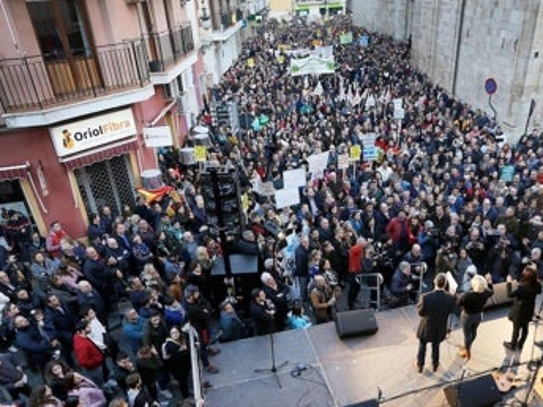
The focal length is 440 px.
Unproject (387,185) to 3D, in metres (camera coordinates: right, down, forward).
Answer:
(3.81, -0.58, 14.07)

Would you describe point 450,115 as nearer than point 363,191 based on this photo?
No

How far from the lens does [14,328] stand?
26.6 ft

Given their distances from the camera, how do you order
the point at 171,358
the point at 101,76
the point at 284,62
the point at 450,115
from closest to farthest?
1. the point at 171,358
2. the point at 101,76
3. the point at 450,115
4. the point at 284,62

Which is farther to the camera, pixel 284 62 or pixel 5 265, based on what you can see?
pixel 284 62

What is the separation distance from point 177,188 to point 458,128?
12.5 meters

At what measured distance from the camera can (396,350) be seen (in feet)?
26.0

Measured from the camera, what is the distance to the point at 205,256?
10.0 metres

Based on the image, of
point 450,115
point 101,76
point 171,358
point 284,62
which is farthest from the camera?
point 284,62

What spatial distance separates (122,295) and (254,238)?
10.8 ft

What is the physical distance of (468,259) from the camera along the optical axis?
9.60 m

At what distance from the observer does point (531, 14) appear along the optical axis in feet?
54.7

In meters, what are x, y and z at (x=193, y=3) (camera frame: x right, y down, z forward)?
(-4.18, -10.98, 25.36)

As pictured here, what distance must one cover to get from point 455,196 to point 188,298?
26.0ft

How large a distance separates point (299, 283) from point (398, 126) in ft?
38.9

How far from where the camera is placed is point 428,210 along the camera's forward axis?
1172cm

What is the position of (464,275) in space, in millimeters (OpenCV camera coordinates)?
(4349, 1614, 9460)

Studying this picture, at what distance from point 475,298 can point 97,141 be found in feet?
35.6

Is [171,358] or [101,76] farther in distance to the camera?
[101,76]

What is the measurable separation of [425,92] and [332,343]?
68.1ft

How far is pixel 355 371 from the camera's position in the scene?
755 cm

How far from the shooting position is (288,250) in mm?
10724

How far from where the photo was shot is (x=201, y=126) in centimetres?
2065
